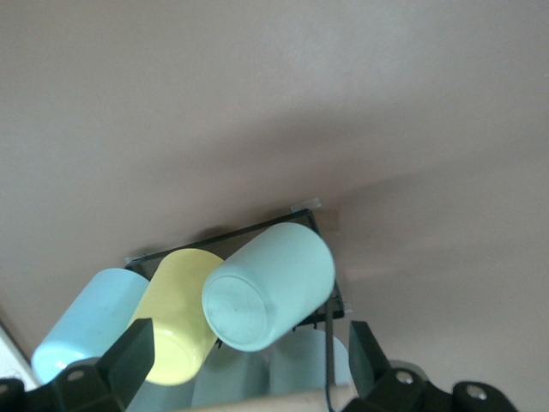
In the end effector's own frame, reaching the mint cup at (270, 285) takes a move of 0.3 inches right, 0.3 inches up and 1.6 inches forward.
